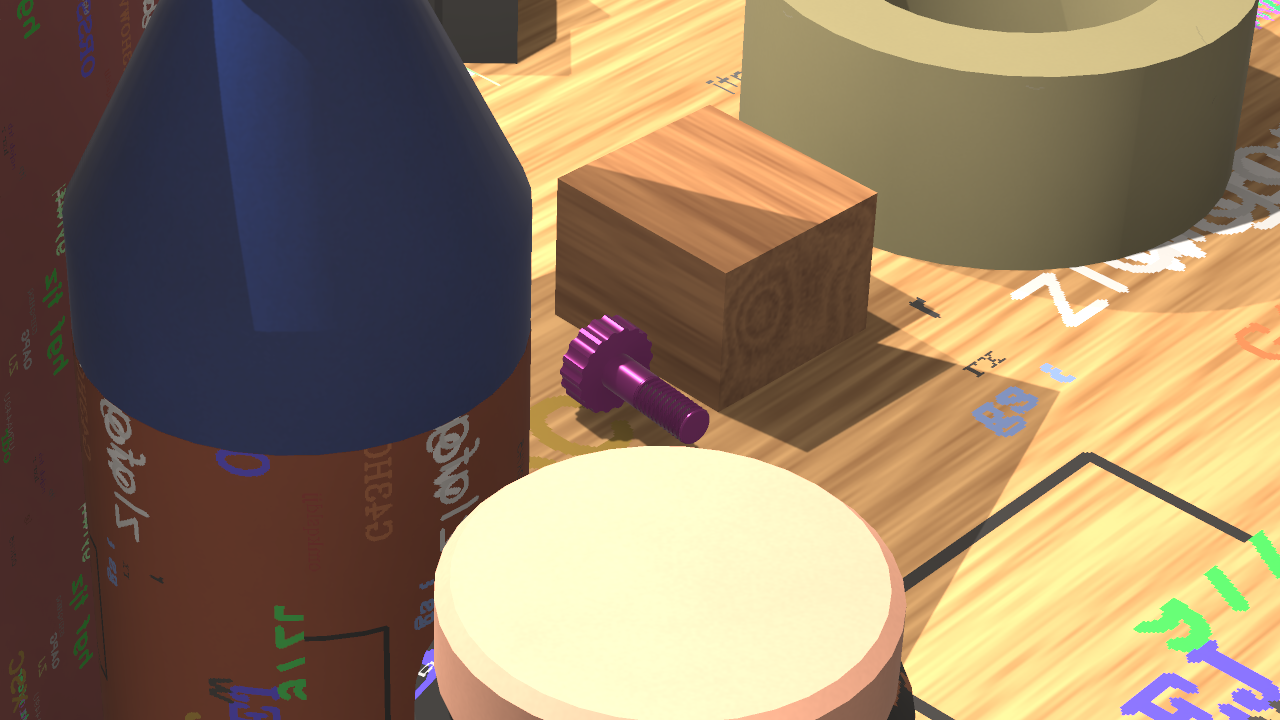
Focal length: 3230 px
In reality, the block seen at (716, 253) is 71mm wide.
The bolt lies at roughly 638mm from the camera.
